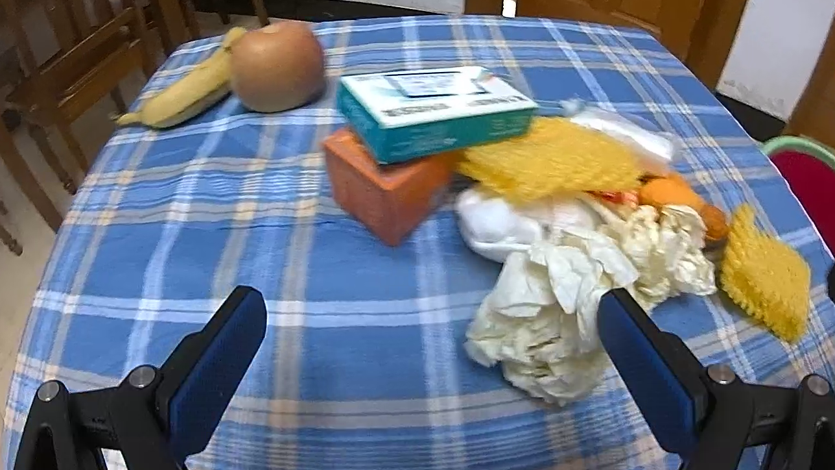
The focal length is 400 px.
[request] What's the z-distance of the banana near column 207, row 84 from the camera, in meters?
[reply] Close to 0.267 meters.
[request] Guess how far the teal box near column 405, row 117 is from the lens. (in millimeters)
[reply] It's 162 millimeters away.
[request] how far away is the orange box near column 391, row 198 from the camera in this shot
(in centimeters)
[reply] Looks like 17.3 centimeters.
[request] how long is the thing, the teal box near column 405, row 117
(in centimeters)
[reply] I'd put the teal box near column 405, row 117 at 9.5 centimeters.
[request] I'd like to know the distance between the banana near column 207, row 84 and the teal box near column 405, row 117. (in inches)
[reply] 7.9 inches or so.
